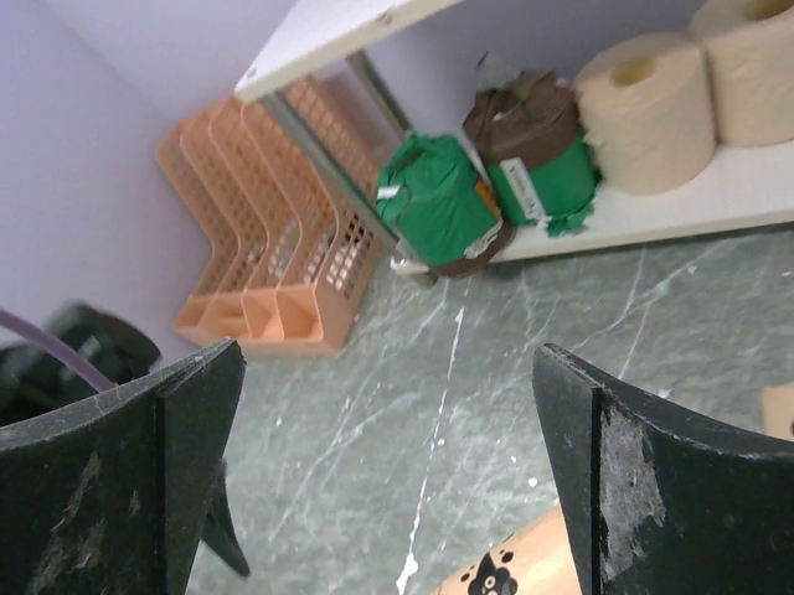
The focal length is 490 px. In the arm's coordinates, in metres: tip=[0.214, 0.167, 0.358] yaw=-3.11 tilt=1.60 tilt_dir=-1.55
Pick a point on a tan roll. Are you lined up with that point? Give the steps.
Tan roll: at (643, 89)
Spot straight below the gripper: (646, 570)
Offset right in the picture ≈ 0.136 m
Offset up in the picture ≈ 0.333 m
Picture right, in the arm's axes = (cos(yaw), sin(yaw)) = (cos(-3.11), sin(-3.11)) = (-1.000, -0.032)
Picture up, in the arm's axes = (-sin(yaw), cos(yaw)) = (0.032, -1.000)
Move = offset right × picture right + offset up × picture up = 0.136 × (-1.000, -0.032) + 0.333 × (0.032, -1.000) = (-0.125, -0.337) m
New position = tip + move = (0.214, 0.167) + (-0.125, -0.337) = (0.089, -0.170) m
Distance to move = √((-0.125)² + (-0.337)²) = 0.359 m
Lined up (within 0.02 m)? 0.359 ≥ 0.02, so no
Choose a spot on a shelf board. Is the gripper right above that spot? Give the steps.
Shelf board: at (742, 191)
Spot straight below the gripper: (646, 570)
Offset right in the picture ≈ 0.182 m
Offset up in the picture ≈ 0.276 m
Picture right, in the arm's axes = (cos(yaw), sin(yaw)) = (cos(-3.11), sin(-3.11)) = (-1.000, -0.032)
Picture up, in the arm's axes = (-sin(yaw), cos(yaw)) = (0.032, -1.000)
Move = offset right × picture right + offset up × picture up = 0.182 × (-1.000, -0.032) + 0.276 × (0.032, -1.000) = (-0.173, -0.282) m
New position = tip + move = (0.214, 0.167) + (-0.173, -0.282) = (0.041, -0.115) m
Distance to move = √((-0.173)² + (-0.282)²) = 0.331 m
Lined up (within 0.02 m)? 0.331 ≥ 0.02, so no
